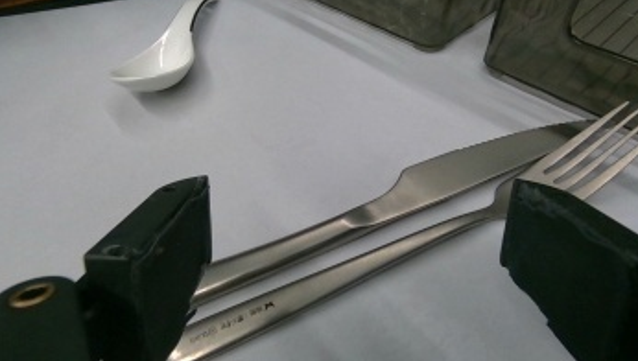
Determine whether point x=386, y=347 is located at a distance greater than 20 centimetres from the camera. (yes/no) no
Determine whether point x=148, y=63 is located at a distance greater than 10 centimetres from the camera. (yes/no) yes
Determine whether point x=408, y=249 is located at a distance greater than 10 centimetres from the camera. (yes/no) yes
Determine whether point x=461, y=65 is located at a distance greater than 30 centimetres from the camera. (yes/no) no
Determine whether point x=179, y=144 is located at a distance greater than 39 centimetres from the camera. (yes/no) no
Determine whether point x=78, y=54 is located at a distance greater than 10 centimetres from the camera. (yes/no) yes
